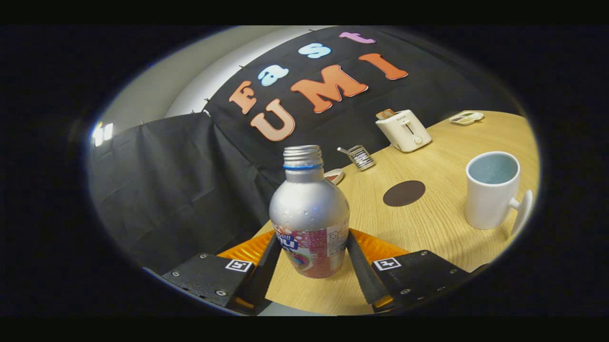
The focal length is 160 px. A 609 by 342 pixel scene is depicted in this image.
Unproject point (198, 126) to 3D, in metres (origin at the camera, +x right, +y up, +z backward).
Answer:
(-1.074, 0.571, -1.171)

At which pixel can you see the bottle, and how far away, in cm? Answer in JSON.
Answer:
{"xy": [309, 213], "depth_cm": 10.0}

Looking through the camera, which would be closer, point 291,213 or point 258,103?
point 291,213

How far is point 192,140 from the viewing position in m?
1.096

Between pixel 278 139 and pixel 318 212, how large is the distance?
119.8 cm

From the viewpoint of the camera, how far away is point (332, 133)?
981 millimetres

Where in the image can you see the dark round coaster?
(404, 193)

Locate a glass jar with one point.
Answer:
(360,157)

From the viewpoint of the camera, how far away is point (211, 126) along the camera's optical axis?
4.206ft

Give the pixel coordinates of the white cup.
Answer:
(493, 190)

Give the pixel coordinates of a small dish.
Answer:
(334, 175)

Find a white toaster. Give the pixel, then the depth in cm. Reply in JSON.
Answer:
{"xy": [403, 132], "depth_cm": 47.2}

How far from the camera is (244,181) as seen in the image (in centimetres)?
138.2

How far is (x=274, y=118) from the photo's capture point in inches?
43.60

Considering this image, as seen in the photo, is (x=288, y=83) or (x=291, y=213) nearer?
(x=291, y=213)

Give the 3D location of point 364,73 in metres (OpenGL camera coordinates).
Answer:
(0.322, 0.683, -0.654)

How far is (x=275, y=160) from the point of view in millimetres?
1352

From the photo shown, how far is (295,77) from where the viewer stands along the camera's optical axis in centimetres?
84.5

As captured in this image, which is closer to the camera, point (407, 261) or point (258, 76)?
point (407, 261)

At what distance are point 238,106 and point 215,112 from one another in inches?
13.73

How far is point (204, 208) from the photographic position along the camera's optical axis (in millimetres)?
1003

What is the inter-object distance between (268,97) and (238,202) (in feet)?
3.408

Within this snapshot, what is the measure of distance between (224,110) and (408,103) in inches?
61.07
